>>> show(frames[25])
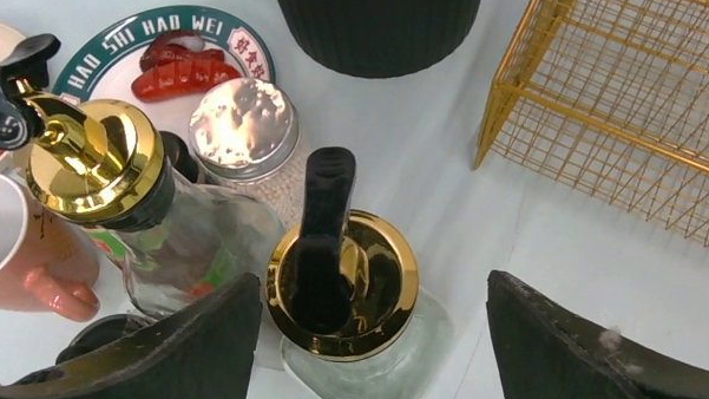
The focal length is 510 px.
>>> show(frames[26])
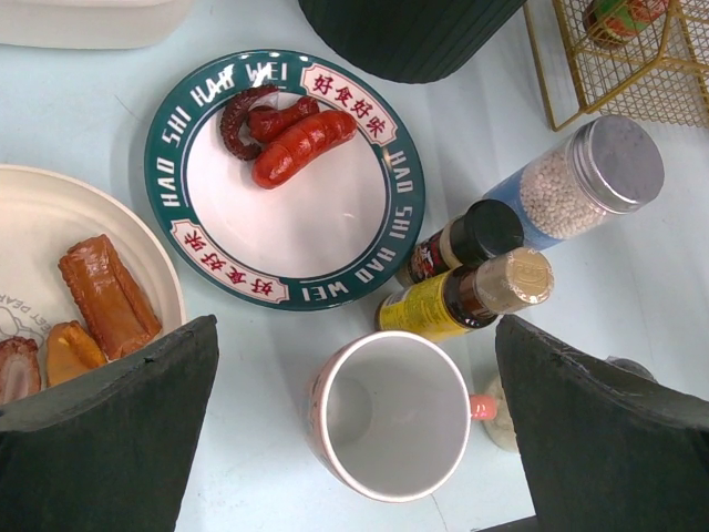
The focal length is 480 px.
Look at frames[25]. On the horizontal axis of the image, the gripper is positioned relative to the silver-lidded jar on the right.
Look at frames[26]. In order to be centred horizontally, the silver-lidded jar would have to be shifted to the left.
